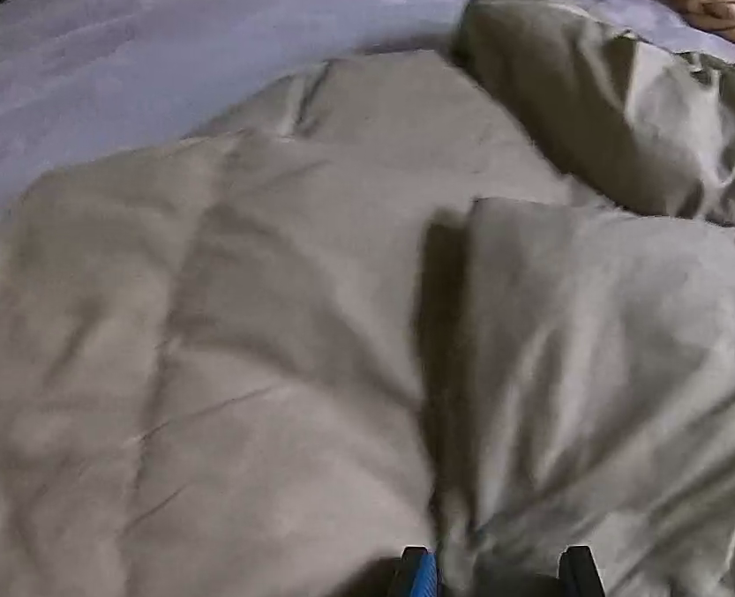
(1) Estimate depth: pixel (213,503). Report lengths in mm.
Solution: 123 millimetres
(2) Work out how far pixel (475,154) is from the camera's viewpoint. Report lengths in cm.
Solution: 18.8 centimetres
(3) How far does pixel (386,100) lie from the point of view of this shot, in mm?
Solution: 194 millimetres
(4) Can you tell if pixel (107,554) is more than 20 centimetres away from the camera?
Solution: No
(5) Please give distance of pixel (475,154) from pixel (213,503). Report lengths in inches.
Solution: 5.5 inches
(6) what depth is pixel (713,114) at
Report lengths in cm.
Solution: 18.9 centimetres
